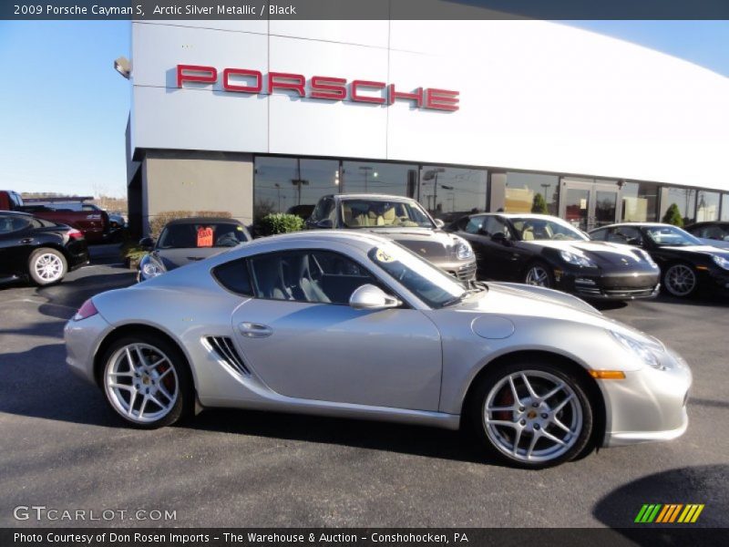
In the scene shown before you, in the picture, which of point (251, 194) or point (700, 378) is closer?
point (700, 378)

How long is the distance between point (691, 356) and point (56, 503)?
5.71 meters

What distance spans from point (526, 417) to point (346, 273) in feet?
4.50

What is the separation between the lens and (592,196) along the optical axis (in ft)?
57.6

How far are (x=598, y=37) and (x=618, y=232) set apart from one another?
9659 millimetres

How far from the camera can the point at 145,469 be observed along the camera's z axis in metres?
2.86

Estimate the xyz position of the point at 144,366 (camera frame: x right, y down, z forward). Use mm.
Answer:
(-1487, 631, 3334)

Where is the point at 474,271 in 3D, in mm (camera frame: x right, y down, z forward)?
(1548, -32, 6953)

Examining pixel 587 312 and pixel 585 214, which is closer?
pixel 587 312

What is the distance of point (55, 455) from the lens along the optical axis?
3.02m

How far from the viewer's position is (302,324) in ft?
9.93

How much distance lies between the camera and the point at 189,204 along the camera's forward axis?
1301 centimetres

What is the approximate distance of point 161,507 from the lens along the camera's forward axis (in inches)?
98.7

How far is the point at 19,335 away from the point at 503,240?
23.4 ft

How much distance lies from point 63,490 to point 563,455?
2756mm

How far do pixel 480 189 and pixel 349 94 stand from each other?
5136mm

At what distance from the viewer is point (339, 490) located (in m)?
2.65

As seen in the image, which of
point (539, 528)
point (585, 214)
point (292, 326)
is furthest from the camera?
point (585, 214)

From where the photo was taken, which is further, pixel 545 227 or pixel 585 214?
pixel 585 214

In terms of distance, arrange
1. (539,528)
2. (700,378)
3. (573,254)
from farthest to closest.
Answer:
(573,254) > (700,378) > (539,528)

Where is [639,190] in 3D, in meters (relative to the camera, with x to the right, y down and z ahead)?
(10.41, -3.16, 18.69)

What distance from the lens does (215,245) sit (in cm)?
729

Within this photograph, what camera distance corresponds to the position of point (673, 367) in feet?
9.46
